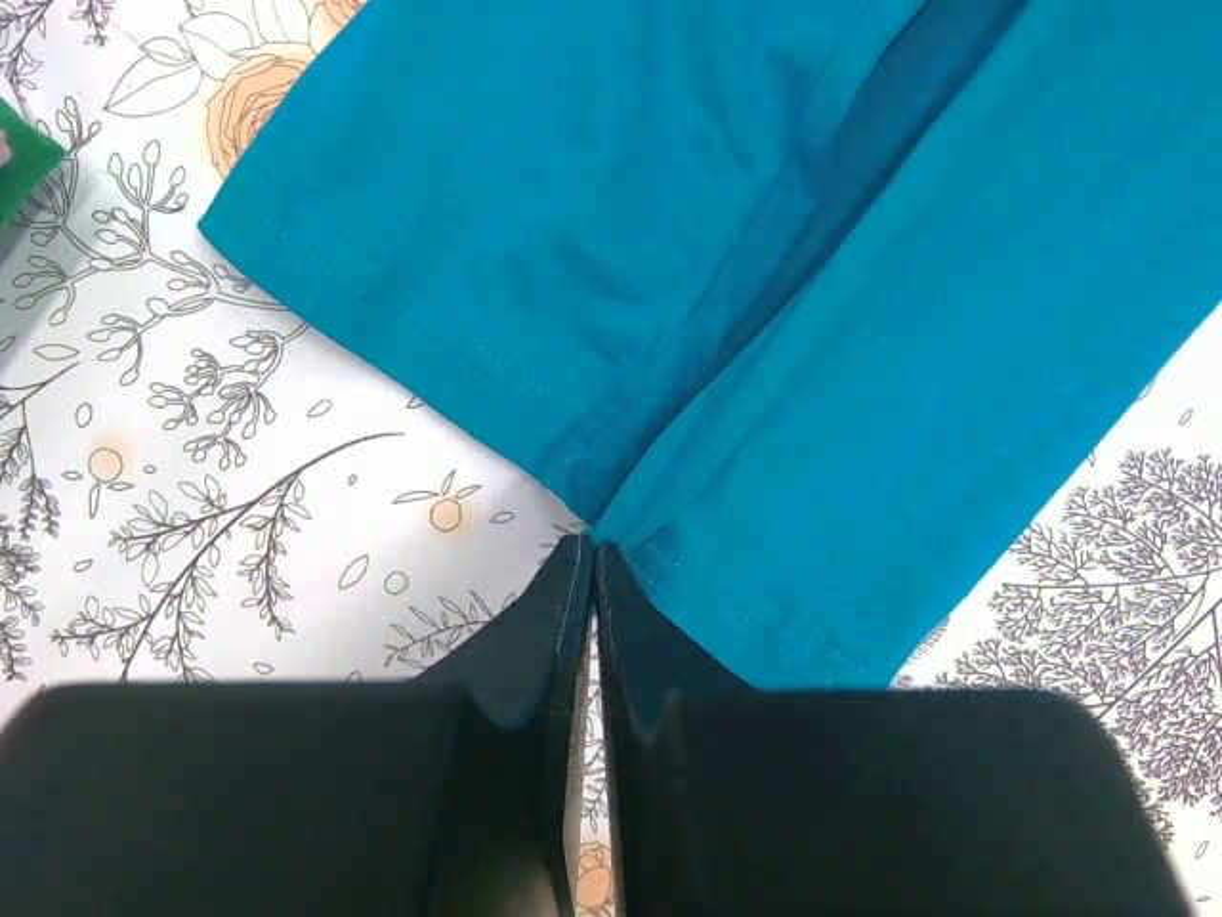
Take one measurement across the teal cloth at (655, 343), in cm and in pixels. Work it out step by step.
Actual span ≈ 20.4 cm
Opposite edges: (344, 343), (1177, 343)
Span in the image = 1177 - 344 = 833 px
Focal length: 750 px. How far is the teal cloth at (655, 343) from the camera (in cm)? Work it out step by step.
Distance from the camera = focal length · actual span / span in the image = 750 · 20.4 / 833 = 18.4 cm
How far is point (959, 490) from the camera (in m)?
0.18
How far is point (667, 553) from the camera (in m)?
0.18
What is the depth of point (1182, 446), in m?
0.19
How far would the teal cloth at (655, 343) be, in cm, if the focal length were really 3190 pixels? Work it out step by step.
Distance from the camera = focal length · actual span / span in the image = 3190 · 20.4 / 833 = 78.1 cm
